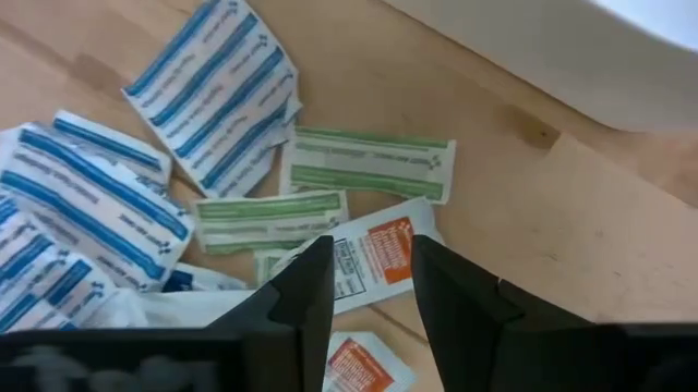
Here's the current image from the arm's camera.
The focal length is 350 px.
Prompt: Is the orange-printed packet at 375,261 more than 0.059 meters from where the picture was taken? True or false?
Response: true

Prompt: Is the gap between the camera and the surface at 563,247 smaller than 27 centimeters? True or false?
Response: true

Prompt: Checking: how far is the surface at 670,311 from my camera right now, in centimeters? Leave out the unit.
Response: 11

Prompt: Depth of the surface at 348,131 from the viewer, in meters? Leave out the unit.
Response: 0.13

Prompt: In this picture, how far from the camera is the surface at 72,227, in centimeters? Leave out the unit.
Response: 14

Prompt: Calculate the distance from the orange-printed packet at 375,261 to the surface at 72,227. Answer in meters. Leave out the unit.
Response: 0.12

